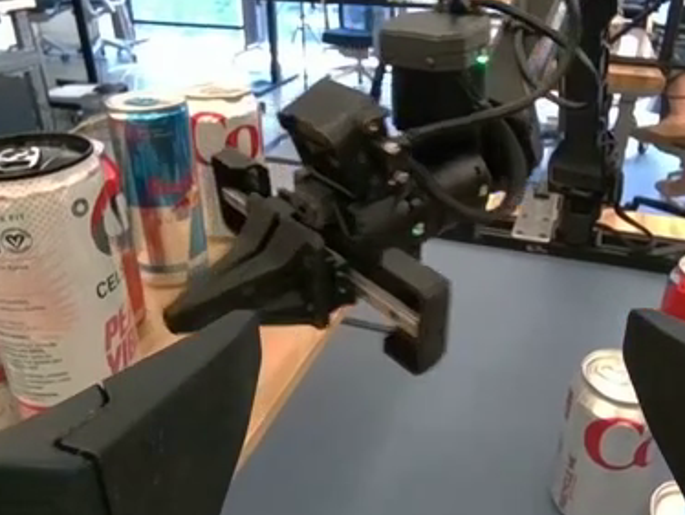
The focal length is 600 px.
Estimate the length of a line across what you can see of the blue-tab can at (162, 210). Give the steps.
Physical span ≈ 13.7 cm
Opposite edges: (145, 94), (173, 284)
Apparent span = sqrt((173 - 145)^2 + (284 - 94)^2) = 192 px
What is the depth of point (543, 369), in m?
0.596
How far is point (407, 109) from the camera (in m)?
0.338
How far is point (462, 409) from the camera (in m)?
0.544
